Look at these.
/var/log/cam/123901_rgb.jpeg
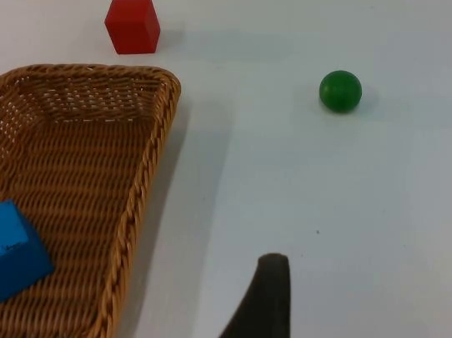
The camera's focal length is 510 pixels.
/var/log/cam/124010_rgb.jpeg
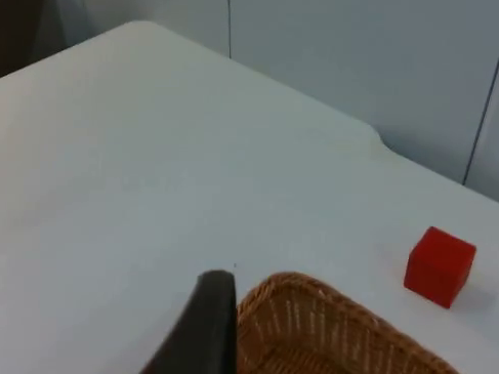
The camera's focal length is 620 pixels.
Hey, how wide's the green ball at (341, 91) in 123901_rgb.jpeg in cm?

4.4 cm

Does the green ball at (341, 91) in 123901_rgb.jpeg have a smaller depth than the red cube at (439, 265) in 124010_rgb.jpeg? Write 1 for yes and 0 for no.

1

